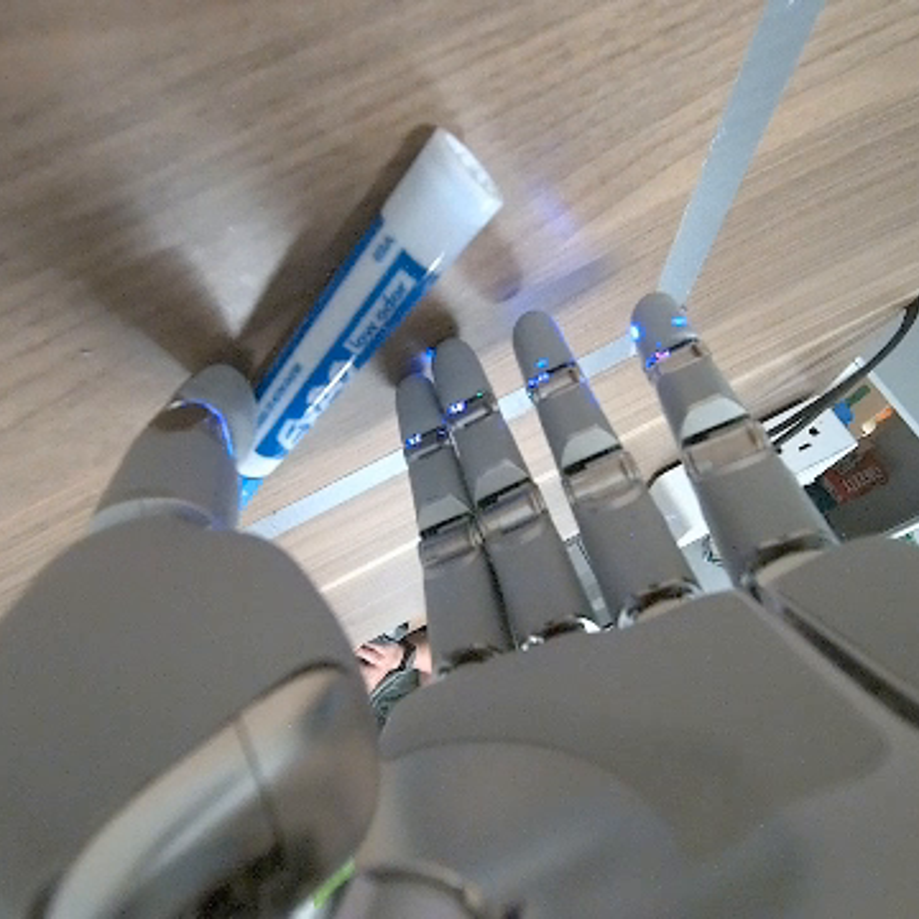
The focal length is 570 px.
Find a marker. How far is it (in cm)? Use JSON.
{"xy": [442, 205], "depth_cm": 11.4}
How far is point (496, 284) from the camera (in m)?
0.165
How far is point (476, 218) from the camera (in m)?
0.117
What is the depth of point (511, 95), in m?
0.117
